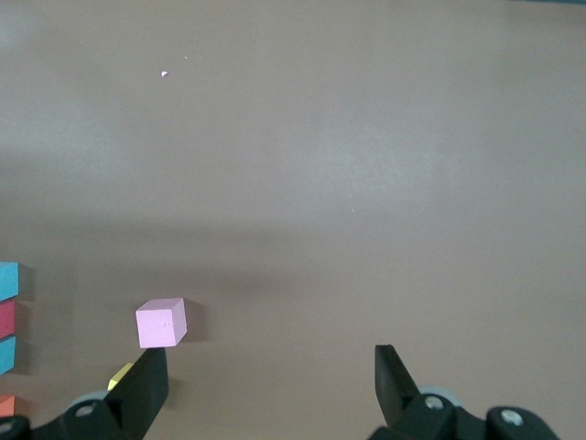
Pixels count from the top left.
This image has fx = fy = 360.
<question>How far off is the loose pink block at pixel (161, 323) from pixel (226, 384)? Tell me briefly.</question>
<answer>The distance of pixel (226, 384) from the loose pink block at pixel (161, 323) is about 17.4cm.</answer>
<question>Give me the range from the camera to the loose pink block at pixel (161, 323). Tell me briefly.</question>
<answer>The distance from the camera to the loose pink block at pixel (161, 323) is 56.8cm.</answer>
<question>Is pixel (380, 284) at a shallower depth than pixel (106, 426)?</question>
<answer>No</answer>
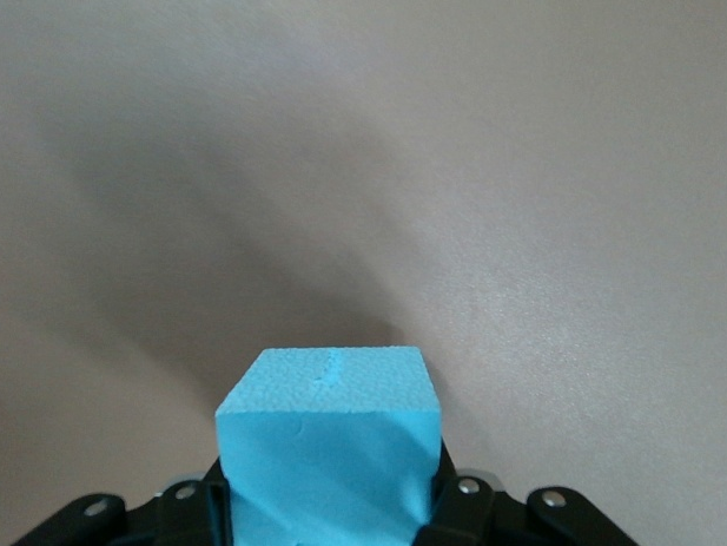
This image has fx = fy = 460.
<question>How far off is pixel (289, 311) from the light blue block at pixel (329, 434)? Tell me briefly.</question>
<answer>The distance of the light blue block at pixel (329, 434) from pixel (289, 311) is about 8.2cm.</answer>
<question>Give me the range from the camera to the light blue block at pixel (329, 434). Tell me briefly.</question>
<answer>The distance from the camera to the light blue block at pixel (329, 434) is 11.9cm.</answer>
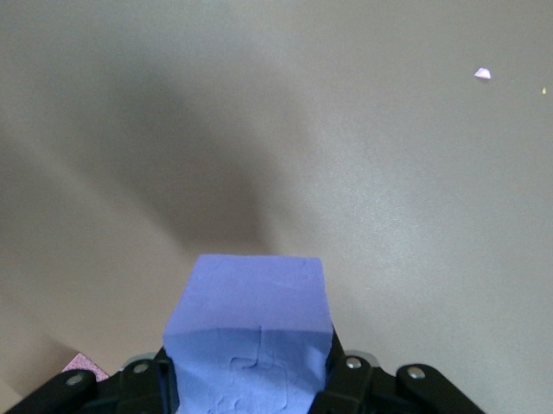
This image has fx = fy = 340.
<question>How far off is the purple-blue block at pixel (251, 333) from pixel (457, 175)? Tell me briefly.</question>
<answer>The distance of pixel (457, 175) from the purple-blue block at pixel (251, 333) is about 21.0cm.</answer>
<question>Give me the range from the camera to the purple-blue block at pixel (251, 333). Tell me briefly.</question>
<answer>The distance from the camera to the purple-blue block at pixel (251, 333) is 11.7cm.</answer>
